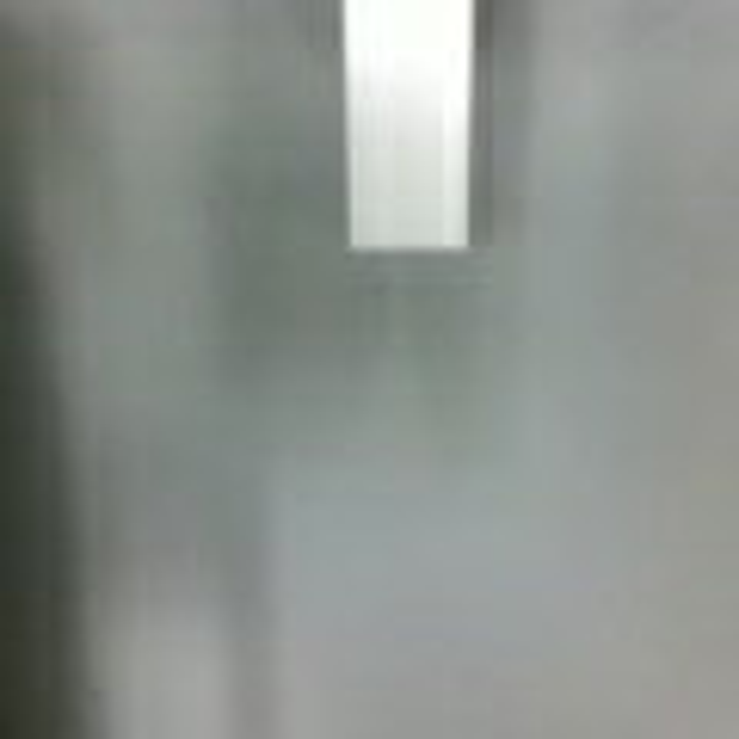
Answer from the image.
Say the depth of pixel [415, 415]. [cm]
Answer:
About 24.3 centimetres.
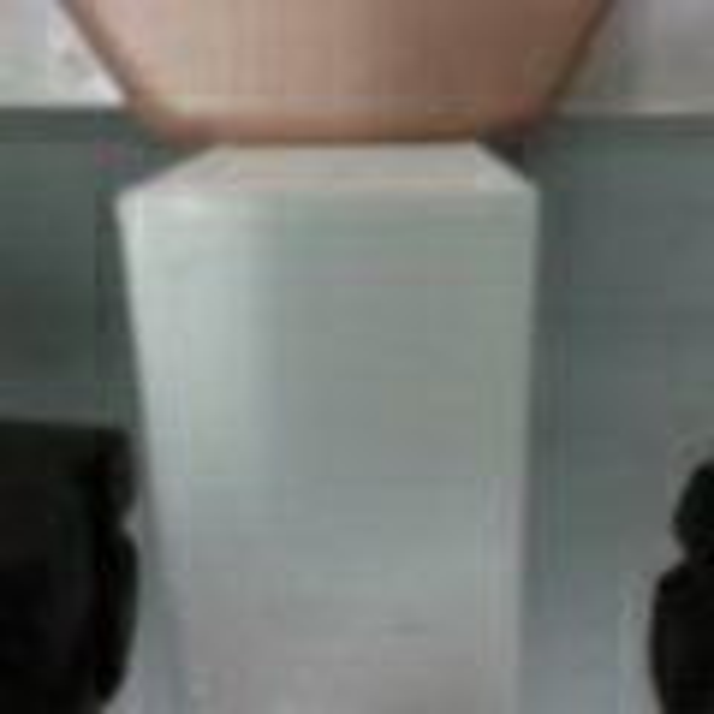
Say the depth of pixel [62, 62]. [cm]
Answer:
About 8.1 centimetres.
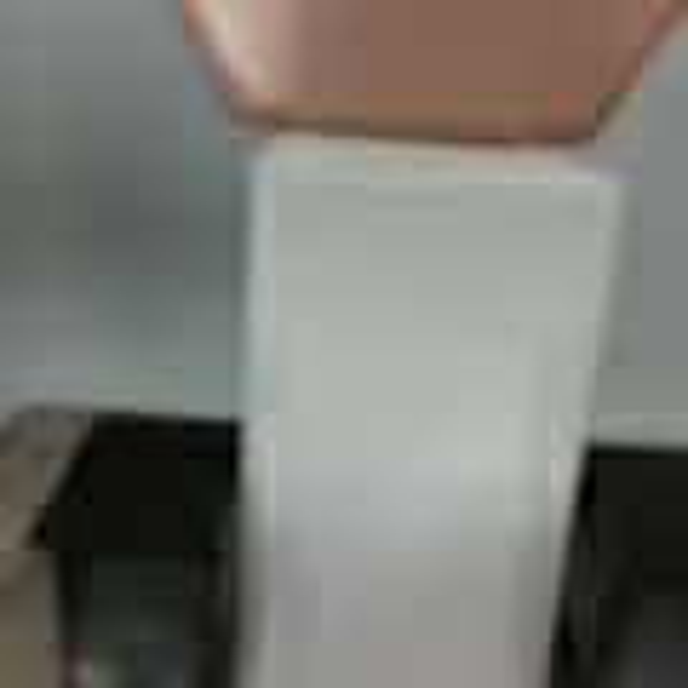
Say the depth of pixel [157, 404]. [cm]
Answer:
About 19.6 centimetres.
